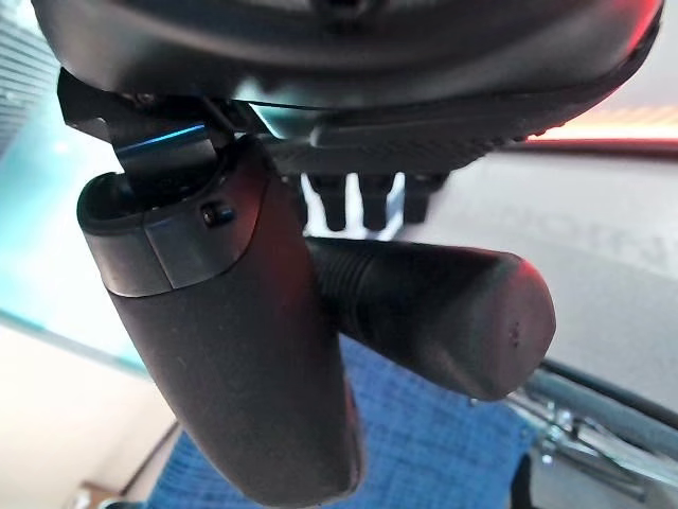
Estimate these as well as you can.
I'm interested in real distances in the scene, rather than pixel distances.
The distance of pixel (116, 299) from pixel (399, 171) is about 7.3 centimeters.
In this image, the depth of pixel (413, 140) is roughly 6.6 centimeters.
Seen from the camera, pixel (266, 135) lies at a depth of 6.8 centimeters.
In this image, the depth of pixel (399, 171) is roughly 9.0 centimeters.
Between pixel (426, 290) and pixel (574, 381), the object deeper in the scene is pixel (574, 381).
